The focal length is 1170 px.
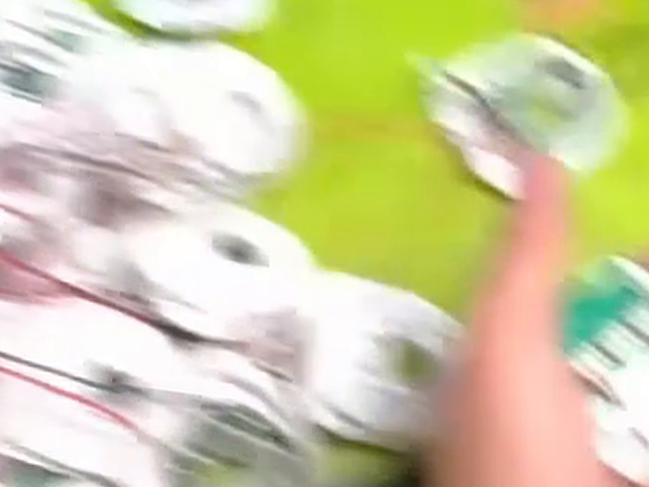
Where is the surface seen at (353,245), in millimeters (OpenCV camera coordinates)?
(9, 1, 364)

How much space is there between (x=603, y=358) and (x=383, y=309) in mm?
73

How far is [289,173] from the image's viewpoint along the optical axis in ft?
1.208

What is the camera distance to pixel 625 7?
0.429 meters

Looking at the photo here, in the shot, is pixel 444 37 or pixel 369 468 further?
pixel 444 37

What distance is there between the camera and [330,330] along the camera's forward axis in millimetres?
350

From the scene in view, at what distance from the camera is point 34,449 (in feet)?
1.014

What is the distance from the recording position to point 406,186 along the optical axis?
0.376m

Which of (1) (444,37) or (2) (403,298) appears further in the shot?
(1) (444,37)

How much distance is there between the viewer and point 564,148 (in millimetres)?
395

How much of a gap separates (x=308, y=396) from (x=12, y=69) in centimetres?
13.3

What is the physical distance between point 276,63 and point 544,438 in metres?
0.163

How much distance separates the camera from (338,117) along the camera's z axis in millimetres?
385

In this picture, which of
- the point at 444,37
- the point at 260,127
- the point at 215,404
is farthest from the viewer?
the point at 444,37

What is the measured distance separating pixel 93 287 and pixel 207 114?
0.069 metres

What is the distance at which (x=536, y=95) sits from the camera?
398 mm

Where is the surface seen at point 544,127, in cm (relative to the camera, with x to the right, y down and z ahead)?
(7.4, -3.9, 39.5)

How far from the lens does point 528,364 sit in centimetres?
30.0

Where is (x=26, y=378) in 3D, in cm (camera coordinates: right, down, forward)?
(-7.9, 3.6, 30.6)

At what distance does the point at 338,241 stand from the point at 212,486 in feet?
0.281

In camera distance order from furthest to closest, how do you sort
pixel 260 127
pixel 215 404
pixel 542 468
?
1. pixel 260 127
2. pixel 215 404
3. pixel 542 468

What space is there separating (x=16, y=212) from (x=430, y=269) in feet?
0.418
